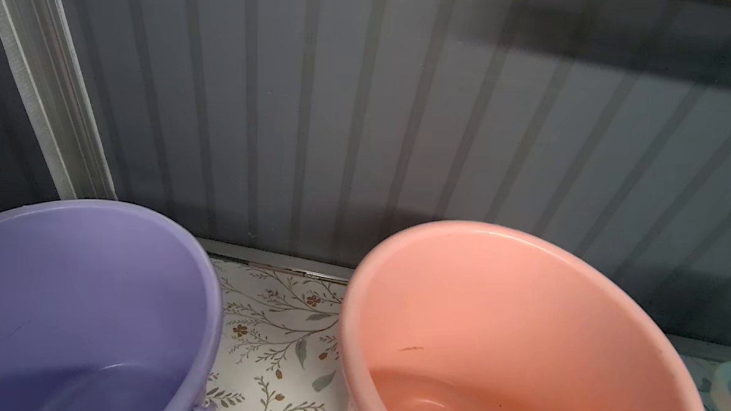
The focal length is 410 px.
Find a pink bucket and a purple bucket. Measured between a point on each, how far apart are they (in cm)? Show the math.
Pink bucket: at (505, 359), depth ≈ 37.6 cm
Purple bucket: at (22, 357), depth ≈ 34.0 cm
Difference in the image plane ≈ 41.4 cm
Depth difference = 37.6 − 34.0 = 3.6 cm
Total distance = √(difference in the image plane² + depth difference²) = √(41.4² + 3.6²) = 41.6 cm
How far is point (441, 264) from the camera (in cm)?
34.1
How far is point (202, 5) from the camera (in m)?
0.372
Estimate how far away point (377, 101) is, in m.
0.402
